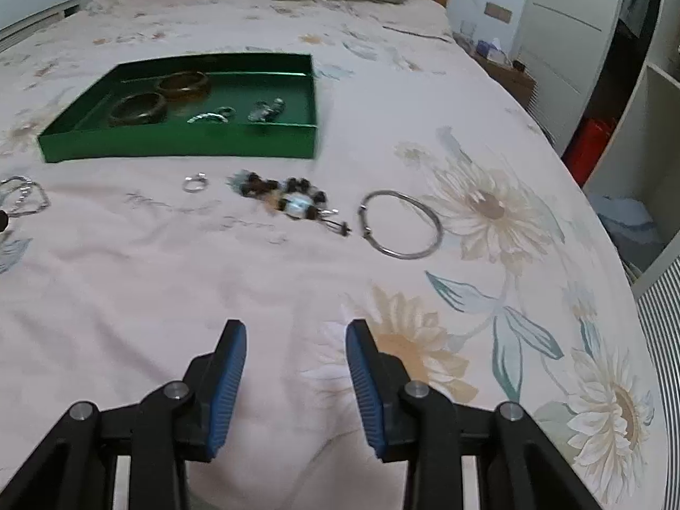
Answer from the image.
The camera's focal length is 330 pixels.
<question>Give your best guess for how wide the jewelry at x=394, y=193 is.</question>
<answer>6.8 centimeters</answer>
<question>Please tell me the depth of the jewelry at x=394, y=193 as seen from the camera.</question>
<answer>26.0 centimeters</answer>
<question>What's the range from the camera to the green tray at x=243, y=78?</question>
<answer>40.6 centimeters</answer>
